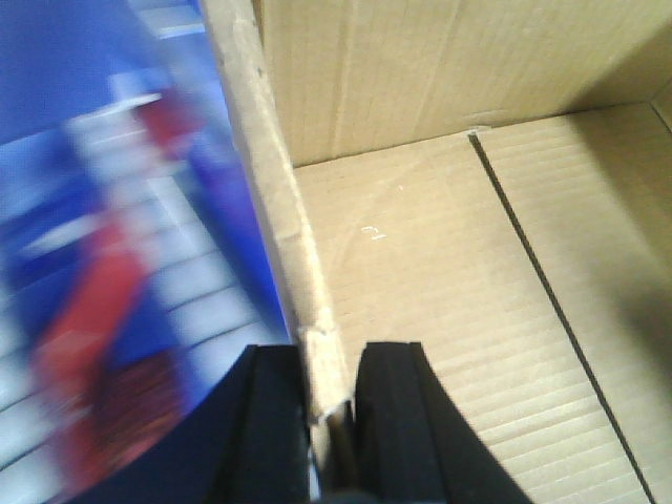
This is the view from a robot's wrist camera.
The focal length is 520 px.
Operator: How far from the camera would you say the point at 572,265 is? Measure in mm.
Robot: 316
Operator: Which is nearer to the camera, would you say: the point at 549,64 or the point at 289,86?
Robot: point at 289,86
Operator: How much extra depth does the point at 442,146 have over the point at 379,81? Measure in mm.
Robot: 70
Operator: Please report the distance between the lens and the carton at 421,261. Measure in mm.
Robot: 308
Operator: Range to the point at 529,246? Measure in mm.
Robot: 319
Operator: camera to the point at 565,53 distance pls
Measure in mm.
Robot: 305
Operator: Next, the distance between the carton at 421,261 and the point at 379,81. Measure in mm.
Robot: 107
